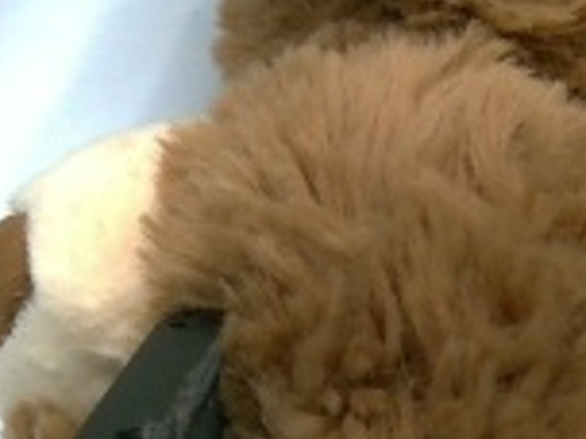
Q: Distance from camera to point (414, 5): does it exceed 17 cm? True or false?
A: false
Q: How far is the muzzle at pixel (48, 275) from where the picture was taken? Give it in centimetres. Digits only.
A: 10.2
Q: What's the depth to point (468, 379)? Give it in centimetres. Digits only.
A: 8.1
Q: Which sits further from the lens, point (506, 144) or point (55, 140)?
A: point (55, 140)
Q: I need the actual distance from point (55, 140) to point (82, 363), not the on-screen one. Give it in centimetres. Digits only.
A: 17.1
Q: Give me the depth of point (136, 32). Give it in centimetres. Digits only.
A: 28.4
Q: Estimate depth: point (140, 175). Give it in centimetres. Digits only.
A: 10.9
